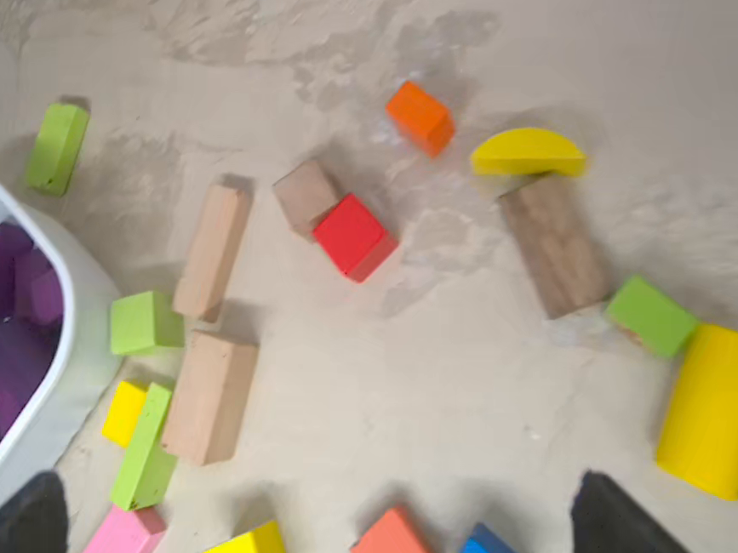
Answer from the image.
Question: The point at x=571, y=240 closer than the point at x=184, y=216? Reply YES or NO.
Answer: YES

Question: How far into the scene is the point at x=496, y=133, counting from the camera?
Answer: 31.2 centimetres

Question: how far the point at x=38, y=462 from the point at x=571, y=240
Answer: 31.6 centimetres

Question: Which one is deeper in the image, the point at x=160, y=41 or the point at x=147, y=544?
Answer: the point at x=160, y=41

Question: the camera and the point at x=569, y=110 less than 75 centimetres apart? Reply YES or NO.
Answer: YES

